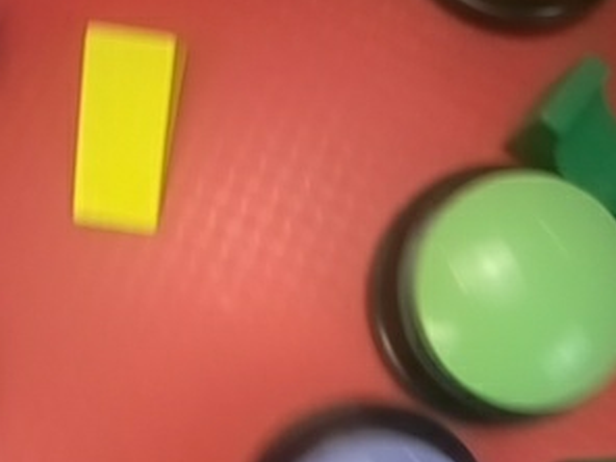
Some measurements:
> To get the small yellow wedge block at (127,123) to the horizontal middle of the wrist-camera image, which way does it need to be moved sideways?
right
> Is the small yellow wedge block at (127,123) too big across to fit between gripper fingers set to 20 mm? True or false?
True.
